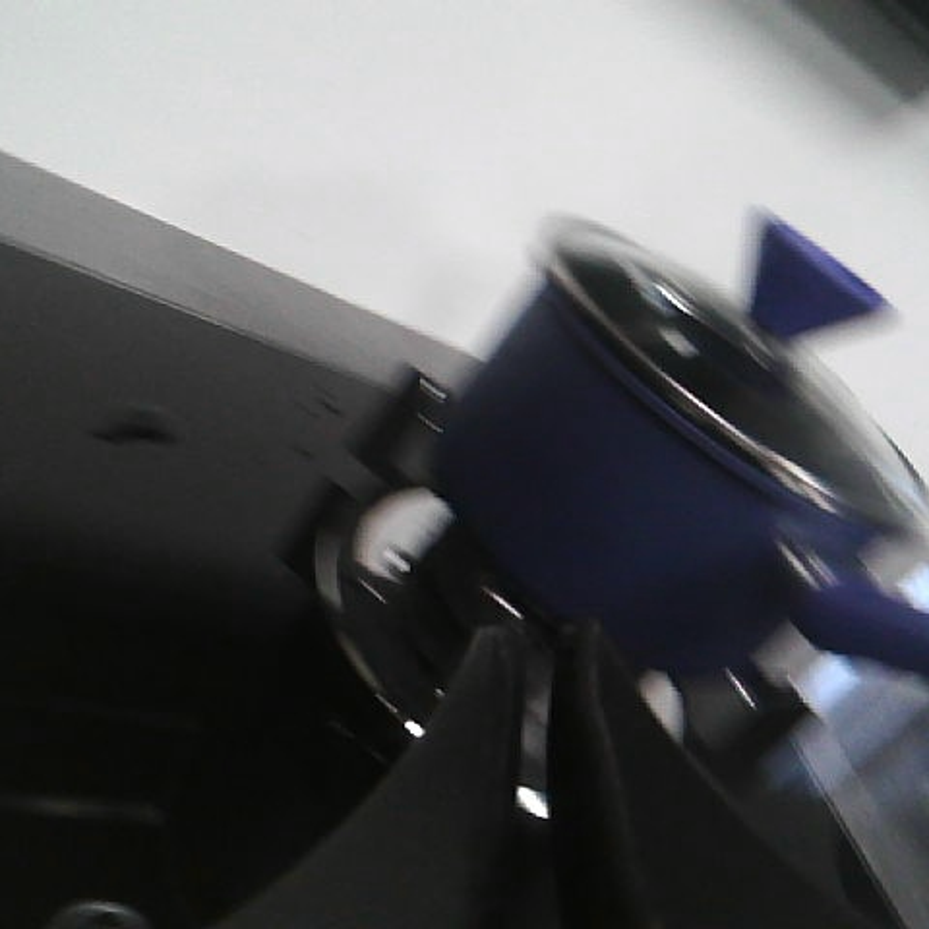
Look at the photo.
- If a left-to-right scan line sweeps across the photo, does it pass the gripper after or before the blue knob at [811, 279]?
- Before.
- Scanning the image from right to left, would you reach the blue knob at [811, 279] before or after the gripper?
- Before.
